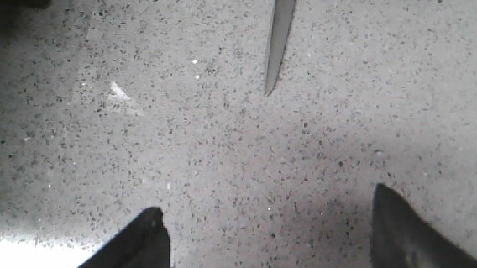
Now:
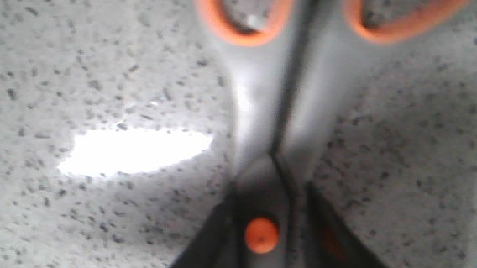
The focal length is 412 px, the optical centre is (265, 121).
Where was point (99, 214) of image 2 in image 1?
out of view
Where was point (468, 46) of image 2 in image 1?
out of view
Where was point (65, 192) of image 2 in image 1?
out of view
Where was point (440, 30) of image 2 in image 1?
out of view
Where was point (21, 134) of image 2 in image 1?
out of view
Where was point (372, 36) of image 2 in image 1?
out of view
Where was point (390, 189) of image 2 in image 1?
out of view
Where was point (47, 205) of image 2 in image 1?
out of view
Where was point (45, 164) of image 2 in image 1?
out of view
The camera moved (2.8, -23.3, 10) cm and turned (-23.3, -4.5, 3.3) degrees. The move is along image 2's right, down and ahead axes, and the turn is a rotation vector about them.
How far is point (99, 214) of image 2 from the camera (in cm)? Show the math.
Same point in image 1: out of view, so can't triangulate
Estimated depth ≈ 12.6 cm
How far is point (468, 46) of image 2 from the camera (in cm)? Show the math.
Same point in image 1: out of view, so can't triangulate
Estimated depth ≈ 11.5 cm
